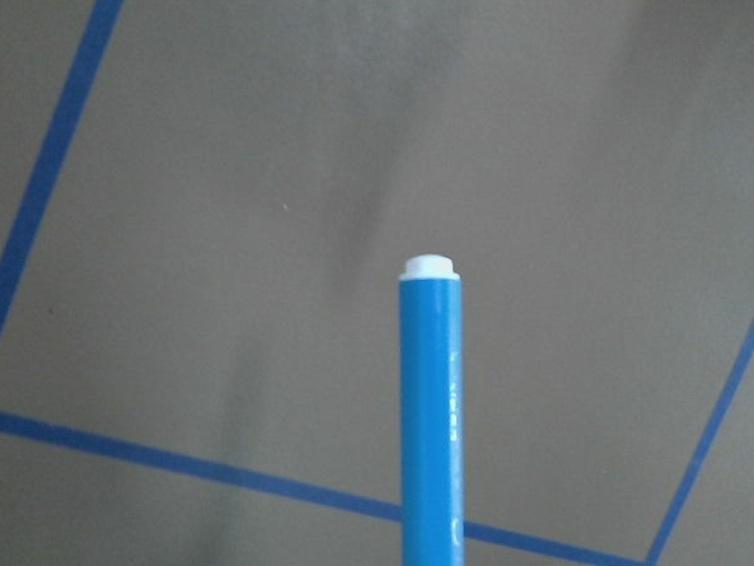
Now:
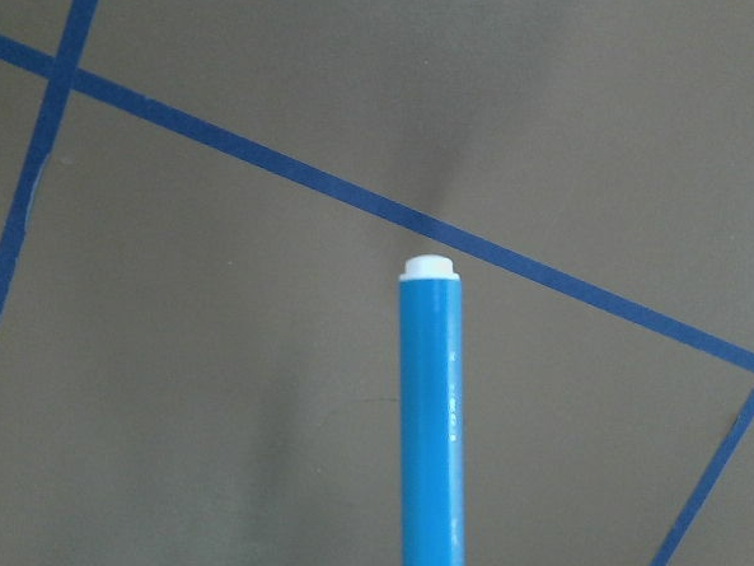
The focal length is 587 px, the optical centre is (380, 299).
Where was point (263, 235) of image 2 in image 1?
[178, 534]
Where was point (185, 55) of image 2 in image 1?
[91, 384]
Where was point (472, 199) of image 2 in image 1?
[376, 473]
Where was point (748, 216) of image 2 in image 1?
[614, 453]
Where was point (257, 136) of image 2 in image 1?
[167, 447]
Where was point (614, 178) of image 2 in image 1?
[501, 439]
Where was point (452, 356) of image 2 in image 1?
moved
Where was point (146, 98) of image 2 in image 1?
[52, 427]
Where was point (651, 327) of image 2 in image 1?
[543, 556]
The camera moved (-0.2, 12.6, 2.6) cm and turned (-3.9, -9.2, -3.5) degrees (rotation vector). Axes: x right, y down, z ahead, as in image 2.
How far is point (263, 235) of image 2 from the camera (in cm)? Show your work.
Same point in image 1: (178, 534)
Lens distortion: small
With the camera's turn undone = (178, 534) rotated by (3.9, 9.2, 3.5) degrees = (270, 471)
Disparity in y = 471 - 235 = 236 px
Pixels from centre = 471 - 299 = 172 px
Depth = (focal length * move down - pixels from centre * move ahead) / disparity = (587 * 12.6 - 172 * 2.6) / 236 = (7396.2 - 447.2) / 236 = 6949 / 236 = 29.4 cm
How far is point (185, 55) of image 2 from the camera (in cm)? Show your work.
Same point in image 1: (91, 384)
Lens distortion: small
With the camera's turn undone = (91, 384) rotated by (3.9, 9.2, 3.5) degrees = (199, 326)
Disparity in y = 326 - 55 = 271 px
Pixels from centre = 326 - 299 = 27 px
Depth = (focal length * move down - pixels from centre * move ahead) / disparity = (587 * 12.6 - 27 * 2.6) / 271 = (7396.2 - 70.2) / 271 = 7326 / 271 = 27.0 cm
